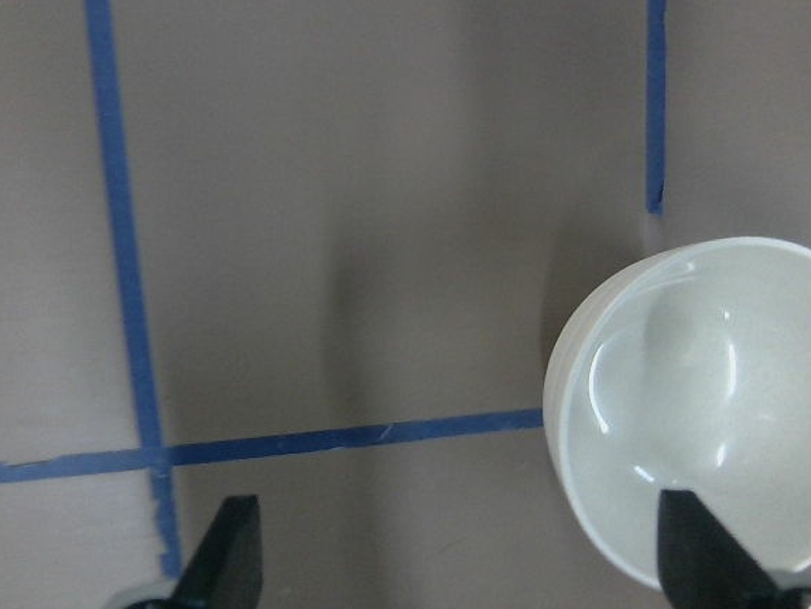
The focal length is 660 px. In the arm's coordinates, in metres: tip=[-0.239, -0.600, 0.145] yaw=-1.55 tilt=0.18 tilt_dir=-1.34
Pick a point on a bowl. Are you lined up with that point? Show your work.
Bowl: at (700, 375)
Spot straight below the gripper: (378, 373)
Error right in the image ~ 0.161 m
Error up in the image ~ -0.008 m
Image right, in the arm's axes = (cos(yaw), sin(yaw)) = (cos(-1.55), sin(-1.55)) = (0.021, -1.000)
Image up, in the arm's axes = (-sin(yaw), cos(yaw)) = (1.000, 0.021)
Move = error right * image right + error up * image up = 0.161 * (0.021, -1.000) + (-0.008) * (1.000, 0.021) = (-0.005, -0.161) m
Goal = tip + move = (-0.239, -0.600) + (-0.005, -0.161) = (-0.244, -0.761) m
Length of the move = sqrt((-0.005)**2 + (-0.161)**2) = 0.161 m
Lined up (within 0.02 m)? 0.161 >= 0.02, so no
